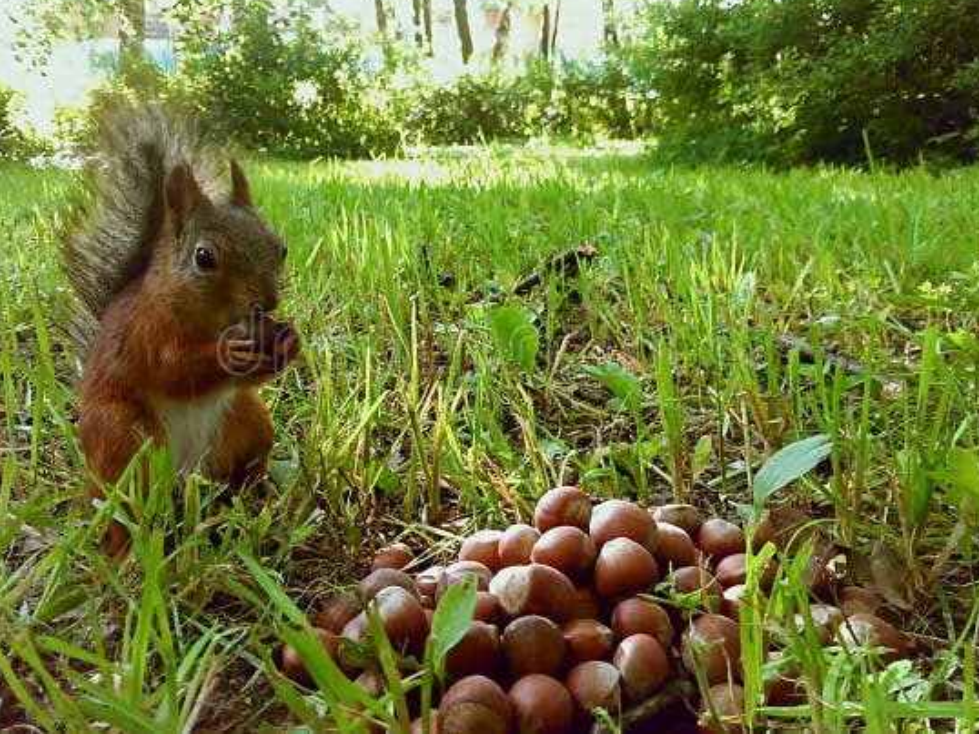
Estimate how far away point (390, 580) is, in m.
0.283
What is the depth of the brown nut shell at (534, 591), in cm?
26.9
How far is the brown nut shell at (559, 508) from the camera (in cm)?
31.3
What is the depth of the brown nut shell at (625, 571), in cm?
28.0
